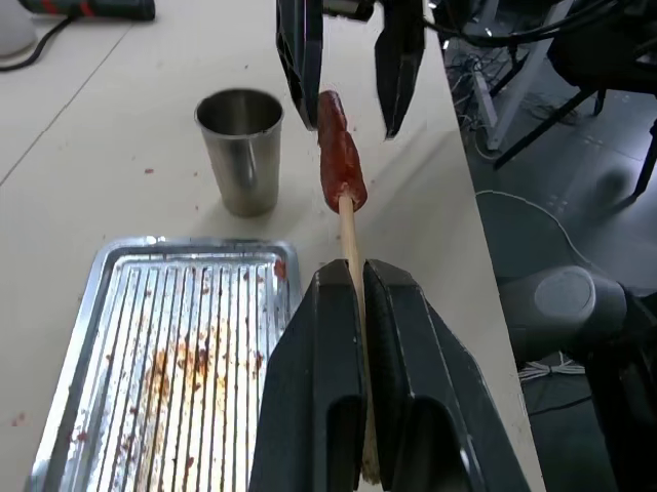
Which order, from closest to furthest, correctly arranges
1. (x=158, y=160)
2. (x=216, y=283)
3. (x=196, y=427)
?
1. (x=196, y=427)
2. (x=216, y=283)
3. (x=158, y=160)

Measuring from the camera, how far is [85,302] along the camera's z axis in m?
0.262

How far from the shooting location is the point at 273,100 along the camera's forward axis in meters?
0.288

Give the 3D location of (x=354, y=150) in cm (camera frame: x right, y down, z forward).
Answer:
(1.2, -3.7, 15.6)

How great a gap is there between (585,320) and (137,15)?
638 millimetres

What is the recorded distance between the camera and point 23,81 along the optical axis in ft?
1.409

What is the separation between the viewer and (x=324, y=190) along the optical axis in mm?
150

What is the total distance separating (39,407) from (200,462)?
9.5 centimetres

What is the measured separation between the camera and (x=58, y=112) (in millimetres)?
399

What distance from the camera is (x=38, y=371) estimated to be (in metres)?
0.233

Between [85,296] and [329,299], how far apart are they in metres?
0.249

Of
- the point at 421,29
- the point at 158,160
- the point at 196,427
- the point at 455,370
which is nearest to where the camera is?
the point at 455,370

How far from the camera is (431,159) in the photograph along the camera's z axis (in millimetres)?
360

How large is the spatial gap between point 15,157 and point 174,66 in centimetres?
19.0

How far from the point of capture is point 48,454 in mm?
206

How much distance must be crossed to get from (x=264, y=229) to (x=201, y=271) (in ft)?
0.182

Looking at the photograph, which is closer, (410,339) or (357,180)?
(410,339)

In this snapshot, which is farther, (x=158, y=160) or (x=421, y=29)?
(x=158, y=160)

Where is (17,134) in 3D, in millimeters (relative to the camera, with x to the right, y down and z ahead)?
(-284, -105, 377)

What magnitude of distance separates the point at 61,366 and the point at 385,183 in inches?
10.20

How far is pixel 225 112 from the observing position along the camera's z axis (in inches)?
11.71

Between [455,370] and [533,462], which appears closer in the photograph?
[455,370]

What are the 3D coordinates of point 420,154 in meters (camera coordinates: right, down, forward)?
(0.086, -0.084, 0.364)
